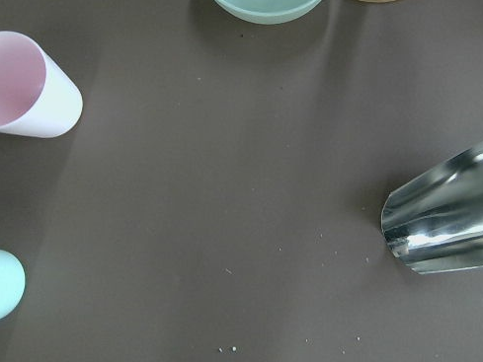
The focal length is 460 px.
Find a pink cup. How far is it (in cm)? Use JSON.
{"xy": [25, 80], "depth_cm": 41.0}
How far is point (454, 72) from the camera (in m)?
0.435
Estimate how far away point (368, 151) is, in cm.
41.6
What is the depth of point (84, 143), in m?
0.415
